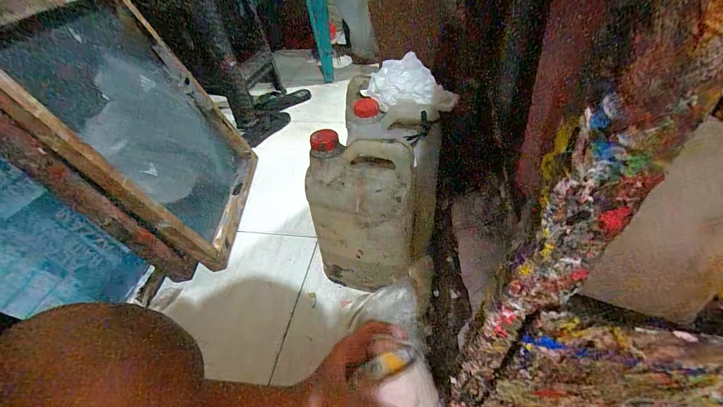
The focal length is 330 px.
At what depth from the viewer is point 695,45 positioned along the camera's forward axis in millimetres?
102

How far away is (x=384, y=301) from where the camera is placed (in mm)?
603

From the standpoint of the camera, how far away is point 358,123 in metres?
0.614

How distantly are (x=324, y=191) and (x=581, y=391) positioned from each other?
0.403 meters

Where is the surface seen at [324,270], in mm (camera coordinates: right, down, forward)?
(-78, 143, 708)

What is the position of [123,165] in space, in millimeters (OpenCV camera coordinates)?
(-490, -79, 685)

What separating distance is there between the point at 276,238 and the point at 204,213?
183mm

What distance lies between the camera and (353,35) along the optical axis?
1.645m

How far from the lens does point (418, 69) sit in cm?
63.7

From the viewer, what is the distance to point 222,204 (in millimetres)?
880

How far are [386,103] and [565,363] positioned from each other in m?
0.483

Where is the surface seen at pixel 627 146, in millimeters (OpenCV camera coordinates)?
(103, -22, 128)

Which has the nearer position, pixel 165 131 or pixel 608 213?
pixel 608 213

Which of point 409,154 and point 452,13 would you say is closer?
point 409,154

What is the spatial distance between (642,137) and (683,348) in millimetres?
158

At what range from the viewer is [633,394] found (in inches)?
9.78

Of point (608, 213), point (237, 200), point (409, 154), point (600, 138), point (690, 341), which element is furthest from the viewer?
point (237, 200)

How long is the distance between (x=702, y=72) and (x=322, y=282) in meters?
0.669

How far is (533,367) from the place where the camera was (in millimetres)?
258

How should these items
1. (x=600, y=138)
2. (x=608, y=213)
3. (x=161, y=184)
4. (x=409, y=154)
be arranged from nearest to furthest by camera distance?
1. (x=600, y=138)
2. (x=608, y=213)
3. (x=409, y=154)
4. (x=161, y=184)

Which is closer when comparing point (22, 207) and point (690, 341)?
point (690, 341)

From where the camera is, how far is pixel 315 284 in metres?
0.708

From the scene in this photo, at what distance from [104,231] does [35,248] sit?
0.106 m
